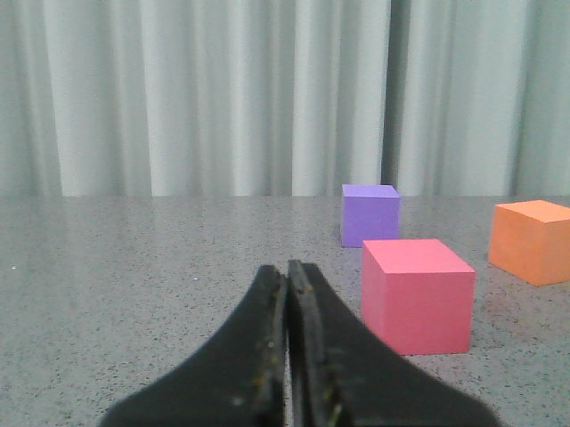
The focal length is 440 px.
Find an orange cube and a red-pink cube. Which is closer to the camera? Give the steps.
Orange cube: at (529, 245), depth ≈ 40.3 cm
Red-pink cube: at (419, 285), depth ≈ 28.6 cm
Comparison: 28.6 < 40.3
Closer: red-pink cube
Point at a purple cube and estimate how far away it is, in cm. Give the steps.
Position in the image: (370, 206)
Opposite edges: (342, 215), (398, 216)
Size in pixels = √((398 − 342)² + (216 − 215)²) = 56 px
Actual size ≈ 6.1 cm
Depth = focal length × actual size ÷ size in pixels = 440 × 6.1 ÷ 56 = 47.9 cm
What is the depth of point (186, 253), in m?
0.475
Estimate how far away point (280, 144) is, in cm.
72.6
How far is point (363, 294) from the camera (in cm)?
34.0
